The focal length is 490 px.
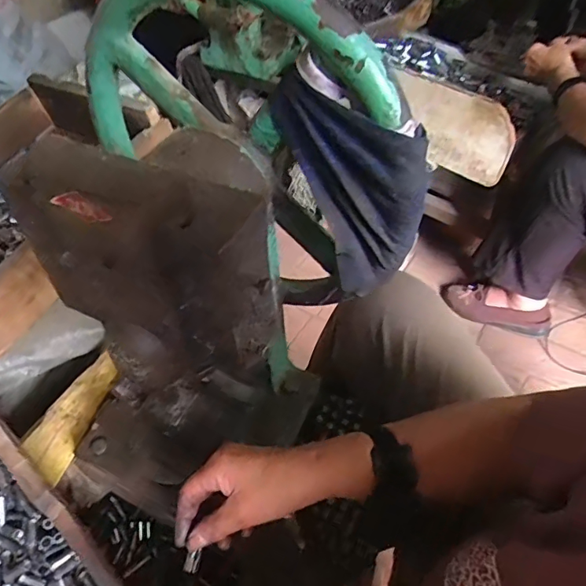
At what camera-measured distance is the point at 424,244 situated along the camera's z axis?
1.263m

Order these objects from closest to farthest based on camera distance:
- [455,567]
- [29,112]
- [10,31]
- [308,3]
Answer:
[308,3] → [455,567] → [29,112] → [10,31]

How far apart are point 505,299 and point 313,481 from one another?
34.14 inches

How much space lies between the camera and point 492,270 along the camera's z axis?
3.536 ft

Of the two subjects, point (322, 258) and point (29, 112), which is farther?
point (29, 112)

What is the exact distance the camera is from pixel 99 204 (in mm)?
307

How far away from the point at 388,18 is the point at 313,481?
44.97 inches

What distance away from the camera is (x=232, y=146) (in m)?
0.401

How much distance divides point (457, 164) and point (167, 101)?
67.2 centimetres

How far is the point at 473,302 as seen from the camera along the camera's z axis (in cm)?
117.4

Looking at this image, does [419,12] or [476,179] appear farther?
[419,12]

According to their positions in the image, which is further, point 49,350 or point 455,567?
point 49,350

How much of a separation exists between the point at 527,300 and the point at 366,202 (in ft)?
2.744

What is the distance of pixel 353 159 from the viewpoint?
385mm

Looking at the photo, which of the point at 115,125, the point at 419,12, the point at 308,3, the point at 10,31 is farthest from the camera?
the point at 10,31

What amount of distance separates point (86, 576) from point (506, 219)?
1.080 metres

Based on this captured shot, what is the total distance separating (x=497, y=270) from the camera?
1073 mm

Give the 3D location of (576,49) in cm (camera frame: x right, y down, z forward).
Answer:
(56.9, -49.0, 98.8)

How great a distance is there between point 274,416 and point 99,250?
1.067 ft

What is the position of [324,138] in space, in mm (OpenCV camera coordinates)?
(25, -122, 386)

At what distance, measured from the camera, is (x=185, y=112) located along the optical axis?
0.444 metres

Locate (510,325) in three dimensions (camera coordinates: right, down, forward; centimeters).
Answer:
(50.6, 7.5, 114.3)

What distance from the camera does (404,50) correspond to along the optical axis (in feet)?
3.638
